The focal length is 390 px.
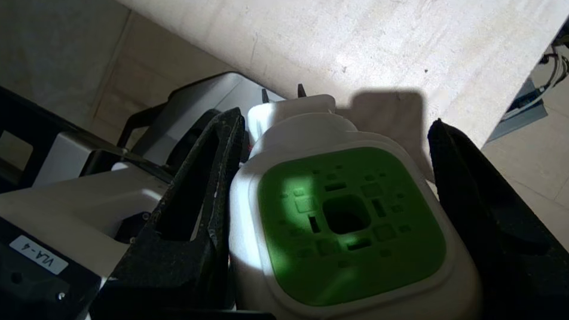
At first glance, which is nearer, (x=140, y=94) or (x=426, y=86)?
(x=426, y=86)

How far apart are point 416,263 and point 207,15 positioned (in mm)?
271

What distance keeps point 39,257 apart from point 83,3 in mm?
1045

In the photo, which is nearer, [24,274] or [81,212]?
[24,274]

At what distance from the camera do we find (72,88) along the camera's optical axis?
1166 millimetres

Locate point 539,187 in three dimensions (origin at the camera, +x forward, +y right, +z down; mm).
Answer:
(942, 651, 71)

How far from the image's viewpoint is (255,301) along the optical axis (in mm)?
77

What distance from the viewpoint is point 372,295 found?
0.245 feet

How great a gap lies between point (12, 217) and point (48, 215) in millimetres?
27

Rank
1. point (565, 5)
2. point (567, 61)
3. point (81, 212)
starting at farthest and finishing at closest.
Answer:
1. point (567, 61)
2. point (81, 212)
3. point (565, 5)

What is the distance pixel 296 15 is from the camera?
285mm

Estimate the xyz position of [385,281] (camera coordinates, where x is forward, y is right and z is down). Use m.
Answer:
(0.076, 0.020, 0.024)

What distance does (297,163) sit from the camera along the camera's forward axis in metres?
0.095

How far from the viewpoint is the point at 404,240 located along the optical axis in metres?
0.081

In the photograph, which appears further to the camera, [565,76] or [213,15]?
[565,76]

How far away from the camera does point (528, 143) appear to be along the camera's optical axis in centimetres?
93.2

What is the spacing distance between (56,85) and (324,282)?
132.5 centimetres

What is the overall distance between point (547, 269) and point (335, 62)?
0.748 feet

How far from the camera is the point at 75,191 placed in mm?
394

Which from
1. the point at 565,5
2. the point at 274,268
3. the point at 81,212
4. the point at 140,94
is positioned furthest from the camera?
the point at 140,94

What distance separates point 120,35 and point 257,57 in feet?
3.110

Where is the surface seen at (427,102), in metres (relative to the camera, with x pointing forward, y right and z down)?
(0.272, 0.104, -0.042)

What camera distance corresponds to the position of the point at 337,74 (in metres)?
0.284
